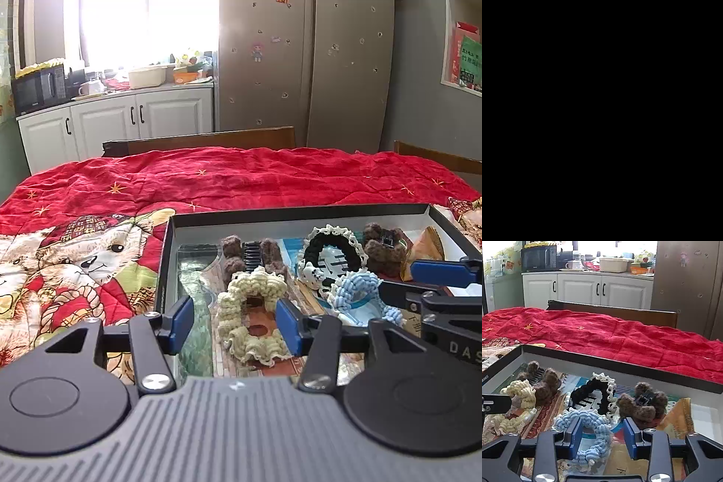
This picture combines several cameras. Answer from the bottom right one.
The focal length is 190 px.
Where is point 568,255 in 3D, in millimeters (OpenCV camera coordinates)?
(-353, -1102, 1820)

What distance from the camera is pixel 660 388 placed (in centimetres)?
25.4

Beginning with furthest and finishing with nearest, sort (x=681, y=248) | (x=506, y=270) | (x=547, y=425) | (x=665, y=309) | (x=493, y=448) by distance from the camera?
1. (x=506, y=270)
2. (x=665, y=309)
3. (x=681, y=248)
4. (x=547, y=425)
5. (x=493, y=448)

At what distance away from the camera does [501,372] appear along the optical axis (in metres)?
0.263

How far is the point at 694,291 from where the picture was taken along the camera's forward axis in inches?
43.24

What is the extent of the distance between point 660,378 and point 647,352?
11.7 centimetres

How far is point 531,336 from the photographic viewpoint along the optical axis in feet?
1.384

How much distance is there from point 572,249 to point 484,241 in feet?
3.079

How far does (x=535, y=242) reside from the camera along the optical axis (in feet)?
5.514

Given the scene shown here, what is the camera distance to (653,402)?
0.206 metres

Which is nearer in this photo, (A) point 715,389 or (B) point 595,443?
(B) point 595,443

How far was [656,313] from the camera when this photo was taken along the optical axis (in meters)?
0.592

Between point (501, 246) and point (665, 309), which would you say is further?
point (501, 246)

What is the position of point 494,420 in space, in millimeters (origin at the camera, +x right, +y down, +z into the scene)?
(-119, 63, 186)

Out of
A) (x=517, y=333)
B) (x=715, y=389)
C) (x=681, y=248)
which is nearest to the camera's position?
(x=715, y=389)

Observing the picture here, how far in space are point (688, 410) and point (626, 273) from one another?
1.670 meters

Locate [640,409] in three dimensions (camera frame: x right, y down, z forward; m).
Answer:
(0.038, 0.049, 0.193)

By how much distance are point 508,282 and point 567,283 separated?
0.721m

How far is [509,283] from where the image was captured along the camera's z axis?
6.172 feet

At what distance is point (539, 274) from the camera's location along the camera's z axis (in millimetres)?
1761

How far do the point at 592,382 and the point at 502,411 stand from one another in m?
0.118

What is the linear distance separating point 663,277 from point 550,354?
43.12 inches

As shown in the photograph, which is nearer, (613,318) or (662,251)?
(613,318)
